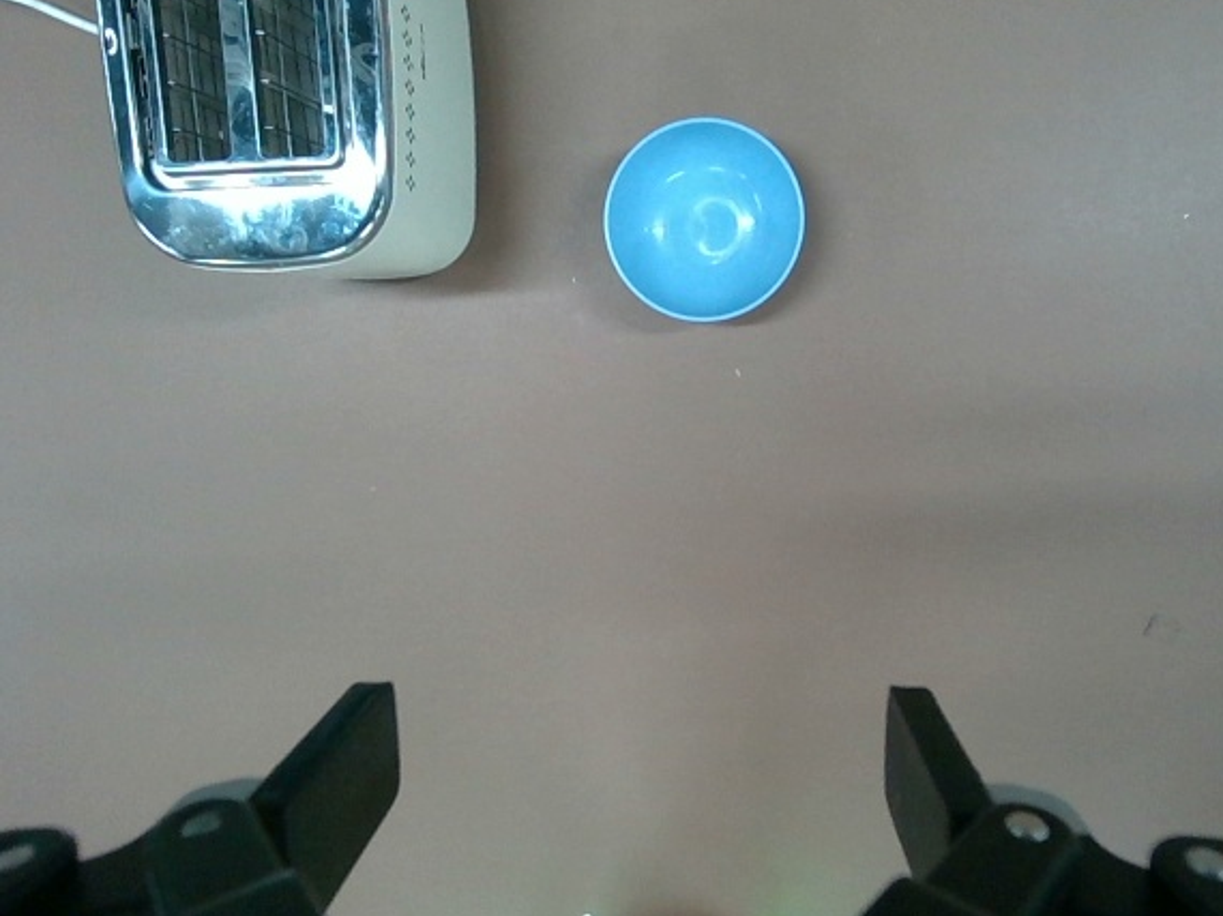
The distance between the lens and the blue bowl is five hundred ninety-one millimetres.
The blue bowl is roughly one hundred thirty-six millimetres across.
